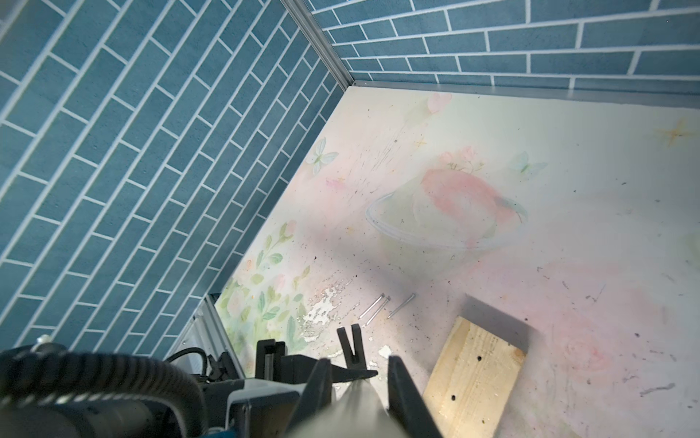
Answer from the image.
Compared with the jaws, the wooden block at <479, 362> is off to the right.
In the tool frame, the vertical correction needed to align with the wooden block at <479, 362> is 17.3 cm down.
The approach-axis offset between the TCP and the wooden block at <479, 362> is 13.1 cm.
